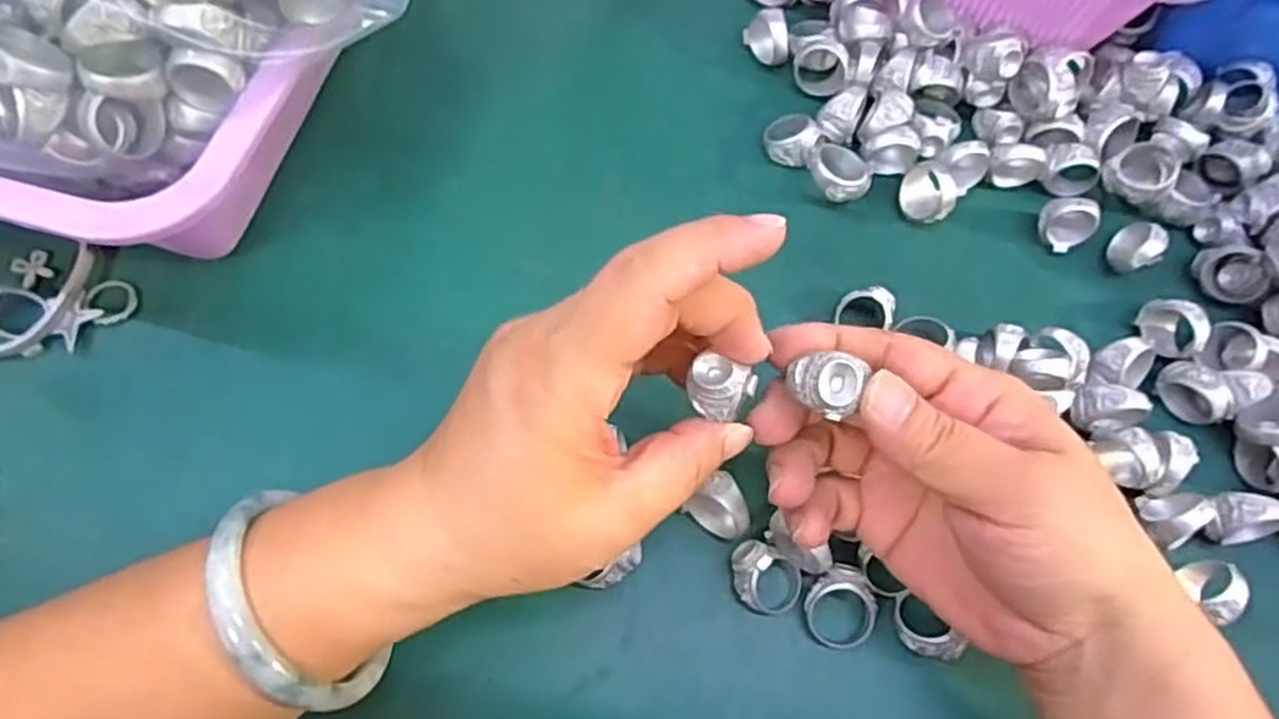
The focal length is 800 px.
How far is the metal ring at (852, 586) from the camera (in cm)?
29.9
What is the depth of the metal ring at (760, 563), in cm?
29.9
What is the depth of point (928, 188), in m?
0.35
